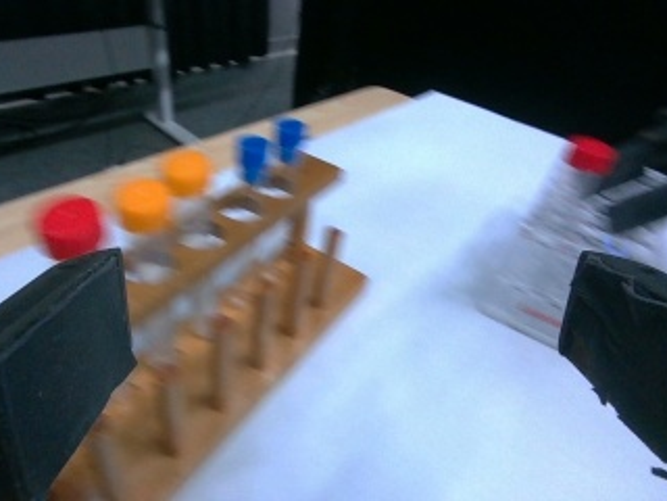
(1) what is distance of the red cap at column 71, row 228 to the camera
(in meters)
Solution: That's 0.13 m.
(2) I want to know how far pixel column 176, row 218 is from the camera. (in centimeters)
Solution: That's 19 cm.
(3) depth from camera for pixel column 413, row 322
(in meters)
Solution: The camera is 0.31 m from pixel column 413, row 322.
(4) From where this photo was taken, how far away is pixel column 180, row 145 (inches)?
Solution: I'd say 66 in.
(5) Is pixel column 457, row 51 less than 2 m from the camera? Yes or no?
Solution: Yes
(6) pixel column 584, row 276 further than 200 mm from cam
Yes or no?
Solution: No
